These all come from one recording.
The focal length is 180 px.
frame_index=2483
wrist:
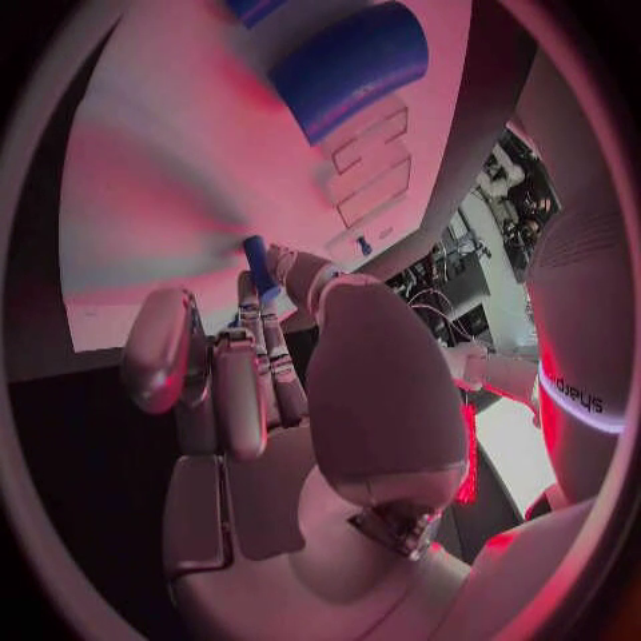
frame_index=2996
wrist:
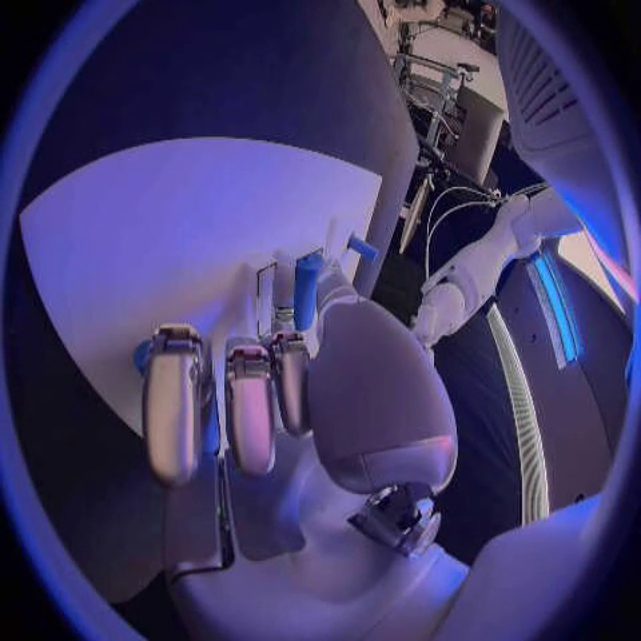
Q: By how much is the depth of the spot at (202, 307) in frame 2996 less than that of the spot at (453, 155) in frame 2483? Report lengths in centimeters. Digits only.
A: 4.0
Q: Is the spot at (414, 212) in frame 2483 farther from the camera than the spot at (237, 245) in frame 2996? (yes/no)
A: yes
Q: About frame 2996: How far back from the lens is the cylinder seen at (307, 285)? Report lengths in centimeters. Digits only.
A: 14.8
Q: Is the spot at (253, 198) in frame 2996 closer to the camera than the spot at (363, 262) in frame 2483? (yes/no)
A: yes
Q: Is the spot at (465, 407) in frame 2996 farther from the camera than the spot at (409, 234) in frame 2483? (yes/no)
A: yes
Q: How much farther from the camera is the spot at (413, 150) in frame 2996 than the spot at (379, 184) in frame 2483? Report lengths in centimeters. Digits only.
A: 27.5
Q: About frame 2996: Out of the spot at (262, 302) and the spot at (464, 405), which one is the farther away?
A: spot at (464, 405)
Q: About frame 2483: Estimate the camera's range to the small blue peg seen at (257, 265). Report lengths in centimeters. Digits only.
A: 12.1
